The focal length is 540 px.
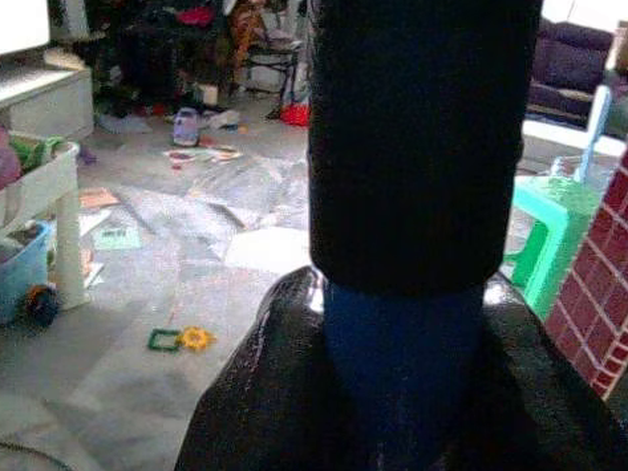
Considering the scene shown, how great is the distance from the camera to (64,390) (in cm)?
108.8

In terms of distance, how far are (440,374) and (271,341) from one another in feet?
0.07

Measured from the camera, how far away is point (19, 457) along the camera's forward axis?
95.2 cm

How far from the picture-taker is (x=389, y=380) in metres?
0.06

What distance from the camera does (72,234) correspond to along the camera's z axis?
123.6cm

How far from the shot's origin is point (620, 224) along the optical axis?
0.63m

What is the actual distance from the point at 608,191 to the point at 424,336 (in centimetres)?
70.4

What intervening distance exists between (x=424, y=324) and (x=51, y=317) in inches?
52.00

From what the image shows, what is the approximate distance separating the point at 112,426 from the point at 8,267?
42.4 cm

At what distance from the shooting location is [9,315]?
1.21 metres

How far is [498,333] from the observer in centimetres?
6.9

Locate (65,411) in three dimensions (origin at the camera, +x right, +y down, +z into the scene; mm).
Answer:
(-477, 340, 1045)

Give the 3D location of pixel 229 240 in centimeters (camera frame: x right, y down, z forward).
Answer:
(-26.4, 1.8, 170.2)

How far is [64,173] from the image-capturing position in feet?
3.75

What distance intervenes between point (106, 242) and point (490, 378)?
163.4 cm

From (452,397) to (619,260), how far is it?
0.65 metres

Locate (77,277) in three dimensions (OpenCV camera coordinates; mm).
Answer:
(-553, 101, 1284)

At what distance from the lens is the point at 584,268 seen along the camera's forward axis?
68.7 centimetres
